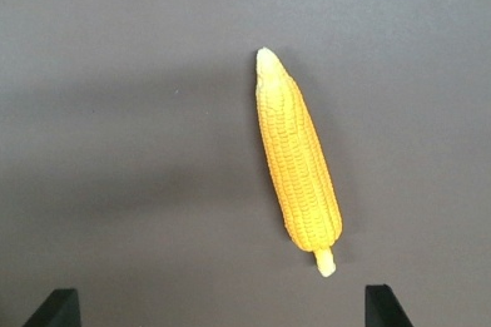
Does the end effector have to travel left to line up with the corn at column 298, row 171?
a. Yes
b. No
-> b.
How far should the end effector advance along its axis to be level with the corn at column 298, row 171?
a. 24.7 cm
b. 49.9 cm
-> a.
